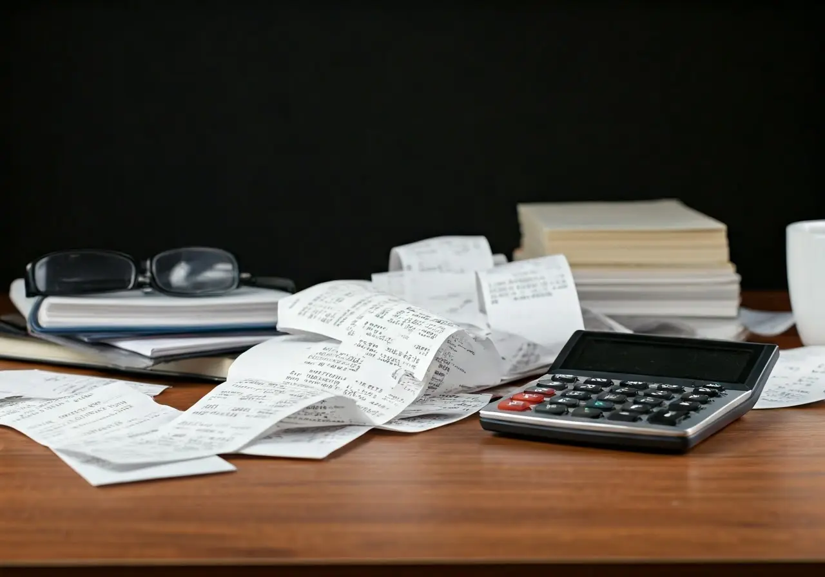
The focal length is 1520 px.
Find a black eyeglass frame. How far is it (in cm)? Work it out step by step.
Pixel: (149, 276)
Edges: (26, 274), (293, 281)
Span in pixels = √((293 - 26)² + (281 - 274)²) = 267 px
Real span ≈ 16.9 cm
Depth = focal length · real span / span in pixels = 1520 · 16.9 / 267 = 96.2 cm
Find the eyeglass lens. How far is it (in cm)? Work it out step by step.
Pixel: (83, 273)
Edges: (33, 275), (136, 271)
Span in pixels = √((136 - 33)² + (275 - 271)²) = 103 px
Real span ≈ 6.4 cm
Depth = focal length · real span / span in pixels = 1520 · 6.4 / 103 = 94.4 cm
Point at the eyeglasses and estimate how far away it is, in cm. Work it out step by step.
Pixel: (134, 274)
Edges: (27, 274), (292, 281)
Span in pixels = √((292 - 27)² + (281 - 274)²) = 265 px
Real span ≈ 16.6 cm
Depth = focal length · real span / span in pixels = 1520 · 16.6 / 265 = 95.2 cm
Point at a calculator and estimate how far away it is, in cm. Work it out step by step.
Pixel: (635, 392)
Edges: (479, 415), (769, 373)
Span in pixels = √((769 - 479)² + (415 - 373)²) = 293 px
Real span ≈ 14.7 cm
Depth = focal length · real span / span in pixels = 1520 · 14.7 / 293 = 76.3 cm
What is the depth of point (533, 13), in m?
1.28
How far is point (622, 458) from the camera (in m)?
0.71
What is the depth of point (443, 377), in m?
0.81
